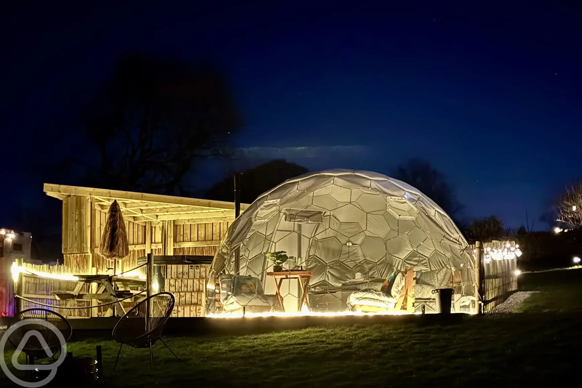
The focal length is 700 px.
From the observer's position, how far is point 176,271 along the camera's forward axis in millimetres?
12403

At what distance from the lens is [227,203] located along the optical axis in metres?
15.3

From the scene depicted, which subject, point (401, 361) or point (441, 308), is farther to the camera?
point (441, 308)

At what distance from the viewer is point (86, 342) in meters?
9.39

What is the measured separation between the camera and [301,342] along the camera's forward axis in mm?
8575

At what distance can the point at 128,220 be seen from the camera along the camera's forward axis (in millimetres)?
16925

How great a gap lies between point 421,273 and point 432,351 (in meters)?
5.98

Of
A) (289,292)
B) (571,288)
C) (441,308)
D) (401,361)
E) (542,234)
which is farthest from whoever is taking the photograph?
(542,234)

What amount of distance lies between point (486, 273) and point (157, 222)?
8692 mm

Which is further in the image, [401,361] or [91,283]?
[91,283]

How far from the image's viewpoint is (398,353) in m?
7.60

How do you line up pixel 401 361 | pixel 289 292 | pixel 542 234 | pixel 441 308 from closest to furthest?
pixel 401 361 < pixel 441 308 < pixel 289 292 < pixel 542 234

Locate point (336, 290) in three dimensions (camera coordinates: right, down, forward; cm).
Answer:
(88, 184, 1333)

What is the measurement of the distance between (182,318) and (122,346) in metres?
1.41

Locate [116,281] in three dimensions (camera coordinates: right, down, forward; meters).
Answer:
(-2.91, 1.45, 11.58)

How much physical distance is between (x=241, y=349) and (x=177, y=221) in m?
8.57

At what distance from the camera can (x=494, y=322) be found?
29.7 feet

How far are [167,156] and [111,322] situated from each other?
17283 mm

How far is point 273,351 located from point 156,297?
237cm

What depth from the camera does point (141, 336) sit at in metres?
7.07

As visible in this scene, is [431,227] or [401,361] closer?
[401,361]

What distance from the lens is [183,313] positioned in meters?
12.4

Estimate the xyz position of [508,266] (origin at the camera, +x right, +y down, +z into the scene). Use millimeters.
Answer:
(3812, 1263, 12204)
